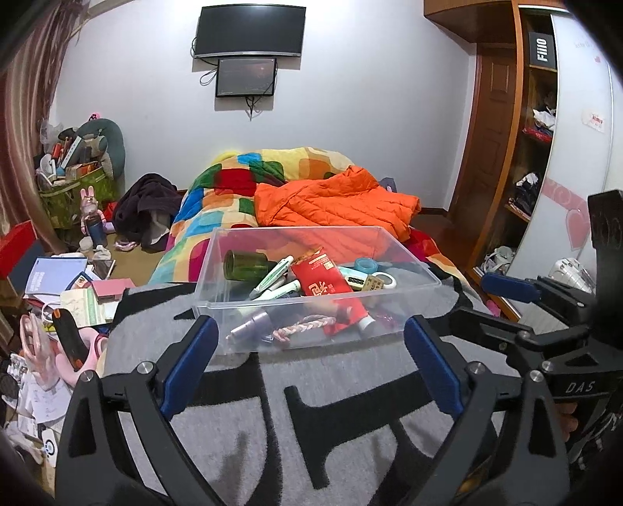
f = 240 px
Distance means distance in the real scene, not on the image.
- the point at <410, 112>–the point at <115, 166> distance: 2.4 m.
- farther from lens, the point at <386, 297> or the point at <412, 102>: The point at <412, 102>.
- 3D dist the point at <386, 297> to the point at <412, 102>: 2.1 m.
